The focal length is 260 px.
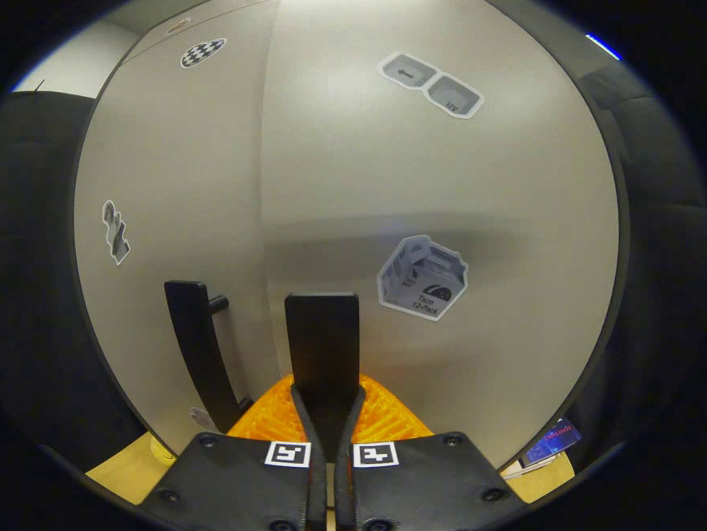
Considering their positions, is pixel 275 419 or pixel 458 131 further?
pixel 458 131

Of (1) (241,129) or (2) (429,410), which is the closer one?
(1) (241,129)

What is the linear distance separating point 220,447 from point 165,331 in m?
0.156

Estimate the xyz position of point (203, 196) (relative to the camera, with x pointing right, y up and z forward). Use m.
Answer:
(-0.093, 0.049, 0.136)

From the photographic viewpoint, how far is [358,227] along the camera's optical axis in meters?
0.131

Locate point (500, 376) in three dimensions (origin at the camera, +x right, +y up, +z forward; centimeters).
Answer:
(10.8, -8.9, 14.7)

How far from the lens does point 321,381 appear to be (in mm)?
101

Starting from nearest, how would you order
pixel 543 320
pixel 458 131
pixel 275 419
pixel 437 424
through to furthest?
pixel 275 419
pixel 458 131
pixel 543 320
pixel 437 424

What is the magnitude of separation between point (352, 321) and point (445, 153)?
107mm

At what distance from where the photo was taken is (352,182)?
12.6 cm

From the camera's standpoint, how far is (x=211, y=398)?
129 mm

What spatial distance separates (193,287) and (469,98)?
0.651 feet

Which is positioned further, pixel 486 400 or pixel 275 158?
pixel 486 400

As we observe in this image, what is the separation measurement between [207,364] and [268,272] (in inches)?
2.90

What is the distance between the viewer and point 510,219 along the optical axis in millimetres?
125

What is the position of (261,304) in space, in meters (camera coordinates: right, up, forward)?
(-0.056, -0.027, 0.148)

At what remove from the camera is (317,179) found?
0.127 meters

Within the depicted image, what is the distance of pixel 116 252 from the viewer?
0.145 m

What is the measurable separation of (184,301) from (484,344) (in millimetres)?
180

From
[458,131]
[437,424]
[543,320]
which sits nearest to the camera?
[458,131]

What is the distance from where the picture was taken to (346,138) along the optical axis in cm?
12.1

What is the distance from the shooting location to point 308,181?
5.02 inches

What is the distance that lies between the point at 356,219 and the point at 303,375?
0.293 ft
